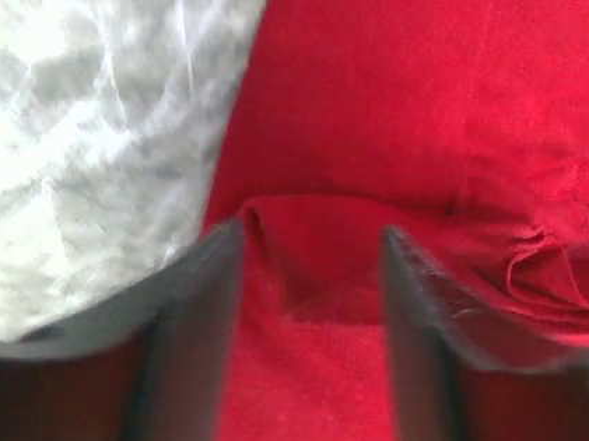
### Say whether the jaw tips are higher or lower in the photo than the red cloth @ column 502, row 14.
lower

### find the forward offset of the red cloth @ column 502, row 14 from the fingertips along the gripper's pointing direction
4.2 inches

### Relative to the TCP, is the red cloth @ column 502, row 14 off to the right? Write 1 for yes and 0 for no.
1

